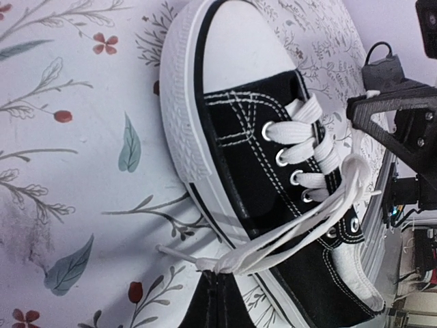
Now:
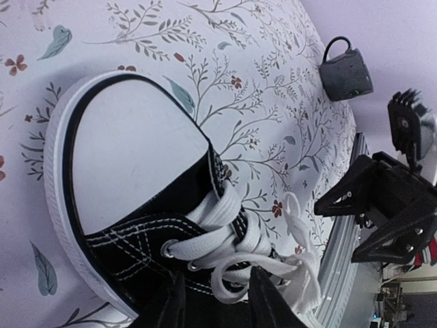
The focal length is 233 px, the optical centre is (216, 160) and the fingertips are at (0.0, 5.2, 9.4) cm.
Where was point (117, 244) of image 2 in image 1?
[232, 106]
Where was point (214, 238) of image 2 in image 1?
[303, 129]
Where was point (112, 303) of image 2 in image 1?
[198, 185]
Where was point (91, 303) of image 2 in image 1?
[167, 193]
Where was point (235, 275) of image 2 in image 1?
[310, 179]
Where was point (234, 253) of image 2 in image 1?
[314, 152]
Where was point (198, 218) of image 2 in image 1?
[291, 112]
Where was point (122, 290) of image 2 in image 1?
[221, 160]
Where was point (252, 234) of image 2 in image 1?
[327, 142]
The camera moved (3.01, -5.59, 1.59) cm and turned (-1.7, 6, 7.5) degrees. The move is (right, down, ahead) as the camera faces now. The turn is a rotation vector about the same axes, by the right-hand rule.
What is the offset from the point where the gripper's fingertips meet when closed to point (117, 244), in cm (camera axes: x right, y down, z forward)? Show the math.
Same point in image 1: (232, 106)
Lens distortion: large, but it has little effect on this depth
Without the rotation = (232, 106) rotated by (1.7, -6, -7.5) degrees = (200, 99)
Shift in y = 99 - 244 = -145 px
Pixels from centre = 99 - 160 = -61 px
Depth = (focal length * move down - pixels from centre * move ahead) / shift = (233 * (-5.59) - (-61) * 1.59) / (-145) = (-1302.47 - (-96.99)) / (-145) = -1205.48 / (-145) = 8.3 cm
Right of the camera ≈ -3.9 cm
Down from the camera ≈ 3.3 cm
Offset = (right, down, depth) - fingertips = (-3.9, 3.3, 8.3) - (0.0, 5.2, 9.4) = (-3.9, -1.9, -1.1) cm
Would the fingertips close on that exact spot? no
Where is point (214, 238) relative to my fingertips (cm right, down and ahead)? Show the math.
Same point in image 1: (303, 129)
Lens distortion: small
Without the rotation = (303, 129) rotated by (1.7, -6, -7.5) degrees = (272, 114)
Shift in y = 114 - 238 = -124 px
Pixels from centre = 114 - 160 = -46 px
Depth = (focal length * move down - pixels from centre * move ahead) / shift = (233 * (-5.59) - (-46) * 1.59) / (-124) = (-1302.47 - (-73.14)) / (-124) = -1229.33 / (-124) = 9.9 cm
Right of the camera = (x - centre x) * depth / focal length = (214 - 216) * 9.9 / 233 = -0.1 cm
Down from the camera = (y - centre y) * depth / focal length = (238 - 160) * 9.9 / 233 = 3.3 cm
Offset = (right, down, depth) - fingertips = (-0.1, 3.3, 9.9) - (0.0, 5.2, 9.4) = (-0.1, -1.9, 0.5) cm
Would the fingertips close on that exact spot? maybe
